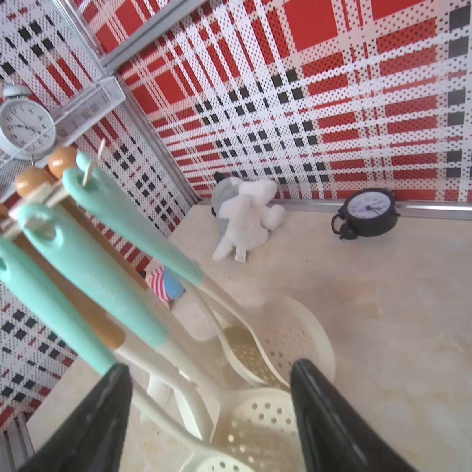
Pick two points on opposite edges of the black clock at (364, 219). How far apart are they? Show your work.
Actual size ≈ 8.9 cm
Endpoints: (357, 191), (369, 236)
Size in the image = √((369 - 357)² + (236 - 191)²) = 47 px
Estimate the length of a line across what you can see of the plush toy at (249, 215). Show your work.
Actual size ≈ 15.8 cm
Endpoints: (217, 216), (284, 215)
Size in the image = √((284 - 217)² + (216 - 215)²) = 67 px
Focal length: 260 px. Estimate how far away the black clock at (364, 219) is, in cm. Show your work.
Depth = focal length · actual size / size in the image = 260 · 8.9 / 47 = 49.2 cm
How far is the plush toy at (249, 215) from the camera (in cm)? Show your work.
Depth = focal length · actual size / size in the image = 260 · 15.8 / 67 = 61.3 cm
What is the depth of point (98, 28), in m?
0.645
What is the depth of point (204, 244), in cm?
74.0
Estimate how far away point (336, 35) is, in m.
0.407
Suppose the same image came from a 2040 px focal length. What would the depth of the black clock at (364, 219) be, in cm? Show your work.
Depth = focal length · actual size / size in the image = 2040 · 8.9 / 47 = 386.3 cm
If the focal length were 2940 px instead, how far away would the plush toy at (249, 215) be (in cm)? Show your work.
Depth = focal length · actual size / size in the image = 2940 · 15.8 / 67 = 693.3 cm
